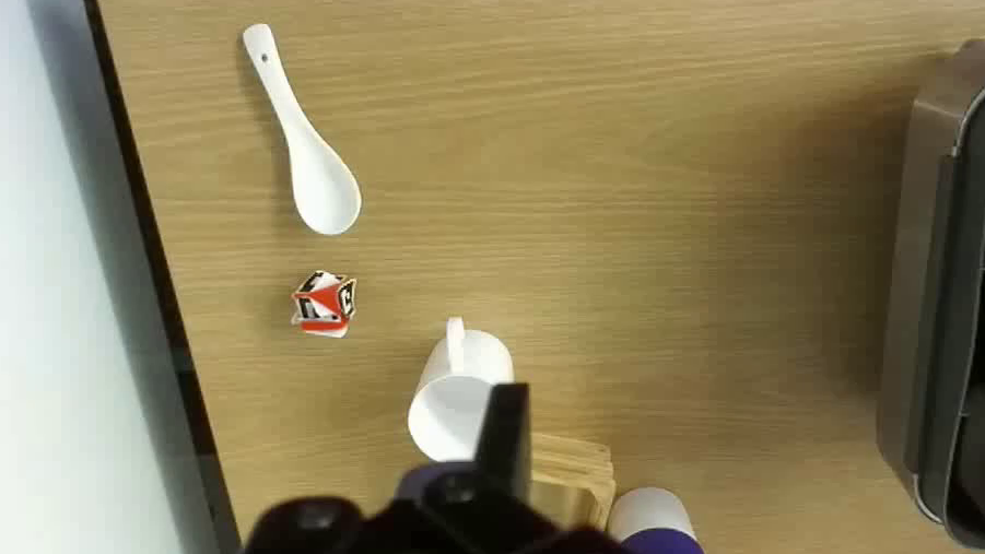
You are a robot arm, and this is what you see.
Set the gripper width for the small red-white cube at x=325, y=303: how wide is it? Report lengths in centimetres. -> 4.1 cm.
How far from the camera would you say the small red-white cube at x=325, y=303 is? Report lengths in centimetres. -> 55.5 cm.
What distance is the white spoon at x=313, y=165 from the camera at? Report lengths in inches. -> 21.3 in.
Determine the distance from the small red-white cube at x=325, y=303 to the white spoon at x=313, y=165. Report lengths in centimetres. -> 9.4 cm.
